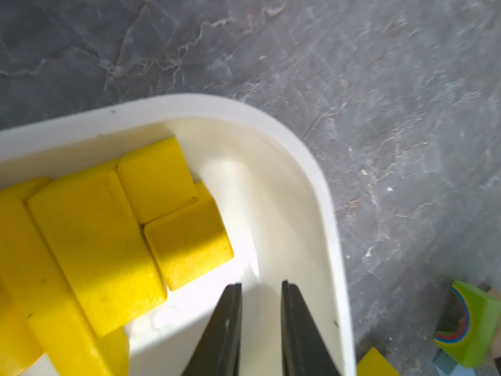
Which way should the gripper drift, right or left, to bump into the yellow building blocks near (93,245)?
left
If this photo were placed immediately to the left of another photo, would the yellow building blocks near (93,245) be closer to the join than to this photo's outer edge?
no
